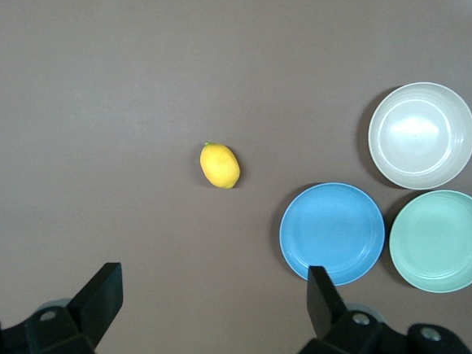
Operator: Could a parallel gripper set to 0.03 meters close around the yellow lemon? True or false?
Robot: False.
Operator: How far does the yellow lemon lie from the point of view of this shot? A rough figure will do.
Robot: 0.55 meters.
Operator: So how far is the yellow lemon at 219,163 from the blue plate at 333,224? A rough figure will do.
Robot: 0.26 meters.
